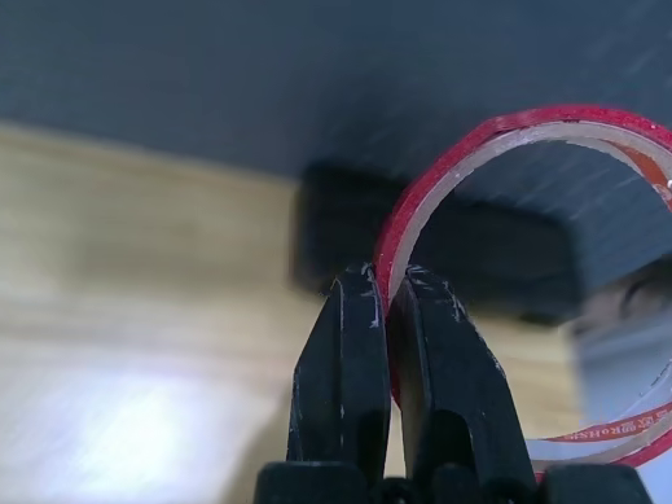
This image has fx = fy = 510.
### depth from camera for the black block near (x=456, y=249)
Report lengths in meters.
That's 0.333 m.

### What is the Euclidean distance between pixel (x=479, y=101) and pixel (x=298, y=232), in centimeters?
They're about 12.6 cm apart.

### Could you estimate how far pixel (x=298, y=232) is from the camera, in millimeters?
It's about 309 mm away.

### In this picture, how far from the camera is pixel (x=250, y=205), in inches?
I'd estimate 13.0 in.

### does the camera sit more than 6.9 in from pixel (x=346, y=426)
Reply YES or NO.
NO

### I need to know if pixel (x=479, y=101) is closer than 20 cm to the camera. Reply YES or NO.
NO

